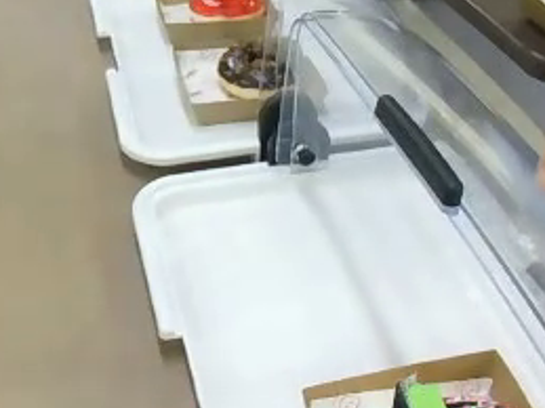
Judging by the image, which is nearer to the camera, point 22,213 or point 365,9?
point 365,9

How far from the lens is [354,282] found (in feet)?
1.97

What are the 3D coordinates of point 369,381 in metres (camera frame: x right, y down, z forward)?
(0.068, 0.120, 0.509)

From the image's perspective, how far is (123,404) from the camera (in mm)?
503

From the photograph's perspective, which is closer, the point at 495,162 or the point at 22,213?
the point at 495,162

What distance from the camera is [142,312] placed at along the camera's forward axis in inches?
22.56

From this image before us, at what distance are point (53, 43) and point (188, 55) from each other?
7.19 inches

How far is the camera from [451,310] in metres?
0.58

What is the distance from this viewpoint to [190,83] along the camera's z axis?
0.82m

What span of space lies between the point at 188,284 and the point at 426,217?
0.22 metres

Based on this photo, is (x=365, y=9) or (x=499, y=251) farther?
(x=365, y=9)

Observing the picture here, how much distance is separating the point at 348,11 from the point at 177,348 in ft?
0.94

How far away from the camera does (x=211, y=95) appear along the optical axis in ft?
2.65

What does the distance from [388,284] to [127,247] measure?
0.711 feet

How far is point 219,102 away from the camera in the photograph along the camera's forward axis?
751 millimetres

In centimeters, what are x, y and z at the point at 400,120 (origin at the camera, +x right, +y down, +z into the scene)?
(7.2, -4.5, 42.0)

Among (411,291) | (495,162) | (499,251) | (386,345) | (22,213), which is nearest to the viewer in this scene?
(499,251)

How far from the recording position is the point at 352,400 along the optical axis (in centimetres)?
50.8

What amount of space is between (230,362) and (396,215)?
21.6 centimetres

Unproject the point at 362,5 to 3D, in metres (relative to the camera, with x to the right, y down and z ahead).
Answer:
(0.077, -0.160, 0.605)

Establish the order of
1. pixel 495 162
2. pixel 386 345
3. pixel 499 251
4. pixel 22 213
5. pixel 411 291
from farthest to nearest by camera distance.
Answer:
pixel 22 213, pixel 411 291, pixel 386 345, pixel 495 162, pixel 499 251

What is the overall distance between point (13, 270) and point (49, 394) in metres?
0.14

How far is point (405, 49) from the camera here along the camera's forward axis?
53.8 cm
